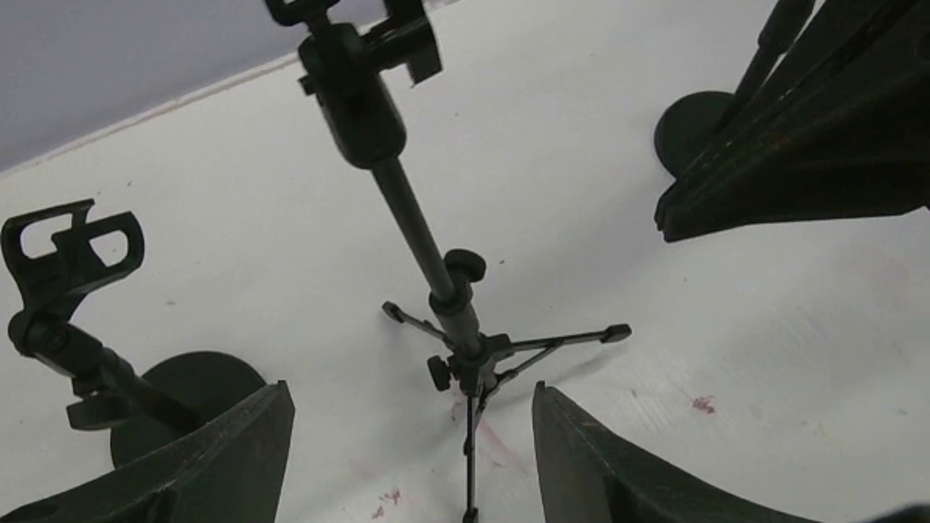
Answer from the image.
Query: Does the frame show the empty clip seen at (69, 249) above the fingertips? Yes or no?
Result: Yes.
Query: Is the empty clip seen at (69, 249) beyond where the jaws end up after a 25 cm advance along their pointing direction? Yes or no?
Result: No.
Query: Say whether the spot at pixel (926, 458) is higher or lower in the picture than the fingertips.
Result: Lower.
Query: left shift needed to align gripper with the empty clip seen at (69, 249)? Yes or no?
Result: Yes.
